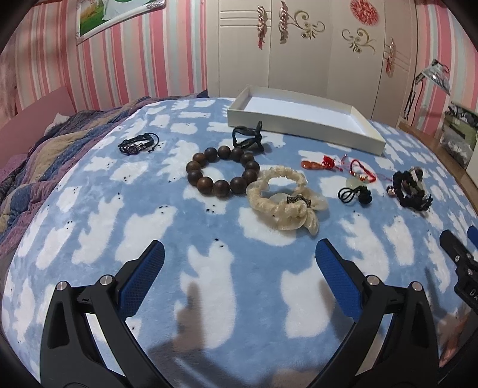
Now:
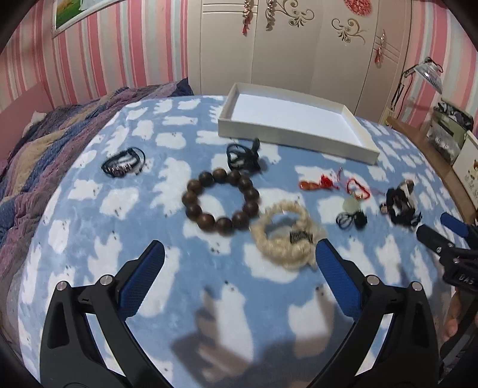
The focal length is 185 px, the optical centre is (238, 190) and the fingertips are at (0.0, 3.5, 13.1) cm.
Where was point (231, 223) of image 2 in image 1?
[229, 186]
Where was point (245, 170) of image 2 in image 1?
[250, 151]
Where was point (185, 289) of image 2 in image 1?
[173, 243]
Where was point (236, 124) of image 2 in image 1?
[243, 114]
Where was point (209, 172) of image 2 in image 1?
[215, 148]
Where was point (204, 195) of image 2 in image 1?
[207, 167]
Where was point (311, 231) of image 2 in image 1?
[310, 198]
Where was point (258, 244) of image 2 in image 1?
[252, 202]
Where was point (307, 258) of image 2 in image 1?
[304, 221]
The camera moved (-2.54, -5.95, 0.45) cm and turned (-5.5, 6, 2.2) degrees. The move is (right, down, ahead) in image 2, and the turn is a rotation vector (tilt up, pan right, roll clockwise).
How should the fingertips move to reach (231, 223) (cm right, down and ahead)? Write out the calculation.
In image 1: (229, 186)
Lens distortion: small
Corrected for the turn = (229, 186) rotated by (5.5, -6, -2.2) degrees = (209, 169)
Shift in y = 169 - 223 = -54 px
Pixels from centre = 169 - 190 = -21 px
Depth = (focal length * move down - pixels from centre * move ahead) / shift = (185 * (-5.95) - (-21) * 0.45) / (-54) = (-1100.75 - (-9.45)) / (-54) = -1091.3 / (-54) = 20.2 cm
Right of the camera = (x - centre x) * depth / focal length = (231 - 238) * 20.2 / 185 = -0.8 cm
Down from the camera = (y - centre y) * depth / focal length = (223 - 190) * 20.2 / 185 = 3.6 cm
Offset = (right, down, depth) - fingertips = (-0.8, 3.6, 20.2) - (0.0, 3.5, 13.1) = (-0.8, 0.1, 7.1) cm
Would closing now pinch that exact spot? no
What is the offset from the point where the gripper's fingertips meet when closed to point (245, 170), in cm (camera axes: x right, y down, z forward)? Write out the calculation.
In image 1: (250, 151)
Lens distortion: small
Corrected for the turn = (250, 151) rotated by (5.5, -6, -2.2) degrees = (229, 132)
Shift in y = 132 - 170 = -38 px
Pixels from centre = 132 - 190 = -58 px
Depth = (focal length * move down - pixels from centre * move ahead) / shift = (185 * (-5.95) - (-58) * 0.45) / (-38) = (-1100.75 - (-26.1)) / (-38) = -1074.65 / (-38) = 28.3 cm
Right of the camera = (x - centre x) * depth / focal length = (245 - 238) * 28.3 / 185 = 1.1 cm
Down from the camera = (y - centre y) * depth / focal length = (170 - 190) * 28.3 / 185 = -3.1 cm
Offset = (right, down, depth) - fingertips = (1.1, -3.1, 28.3) - (0.0, 3.5, 13.1) = (1.1, -6.6, 15.2) cm
Would closing now pinch that exact spot? no
